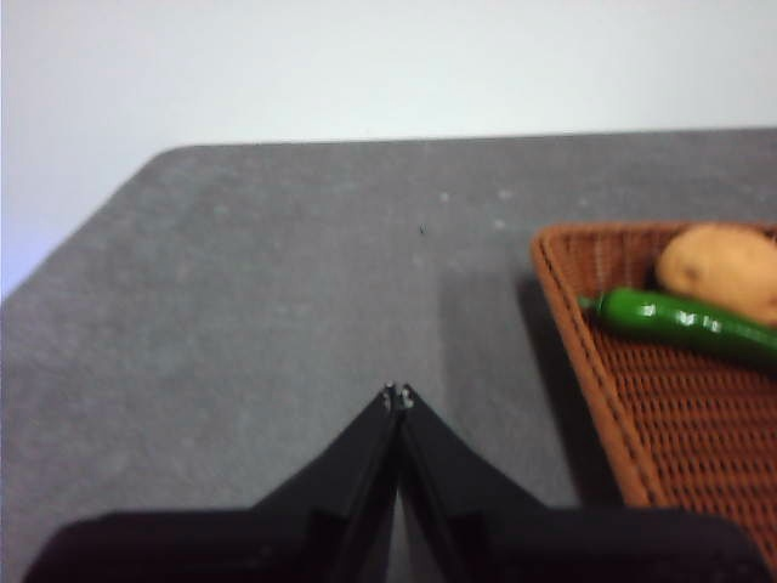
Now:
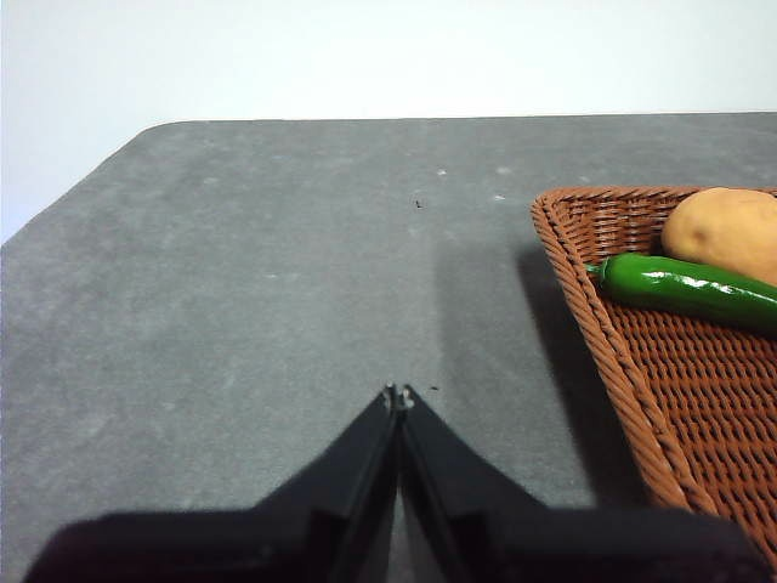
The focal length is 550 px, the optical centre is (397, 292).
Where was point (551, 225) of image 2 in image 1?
[548, 262]
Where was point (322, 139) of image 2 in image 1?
[328, 162]
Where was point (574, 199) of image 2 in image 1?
[571, 236]
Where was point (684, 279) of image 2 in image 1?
[675, 317]
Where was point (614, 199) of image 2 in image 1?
[610, 237]
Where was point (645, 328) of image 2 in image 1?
[639, 361]
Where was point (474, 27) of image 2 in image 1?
[474, 51]
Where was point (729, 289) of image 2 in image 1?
[718, 327]
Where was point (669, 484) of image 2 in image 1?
hidden
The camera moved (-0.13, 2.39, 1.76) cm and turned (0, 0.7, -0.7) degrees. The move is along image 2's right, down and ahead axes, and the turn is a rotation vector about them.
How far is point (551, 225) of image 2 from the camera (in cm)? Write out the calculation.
Same point in image 1: (548, 262)
Lens distortion: small
Corrected for the turn = (548, 262) rotated by (0, -0.7, 0.7) degrees = (541, 264)
Shift in y = 264 − 225 = 39 px
Pixels from centre = 264 − 292 = -28 px
Depth = (focal length × move down − pixels from centre × move ahead) / shift = (550 × 2.39 − (-28) × 1.76) / 39 = (1314.5 − (-49.28)) / 39 = 1363.78 / 39 = 35.0 cm
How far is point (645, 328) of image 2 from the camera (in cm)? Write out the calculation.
Same point in image 1: (639, 361)
Lens distortion: small
Corrected for the turn = (639, 361) rotated by (0, -0.7, 0.7) degrees = (630, 364)
Shift in y = 364 − 328 = 36 px
Pixels from centre = 364 − 292 = 72 px
Depth = (focal length × move down − pixels from centre × move ahead) / shift = (550 × 2.39 − 72 × 1.76) / 36 = (1314.5 − 126.72) / 36 = 1187.78 / 36 = 33.0 cm
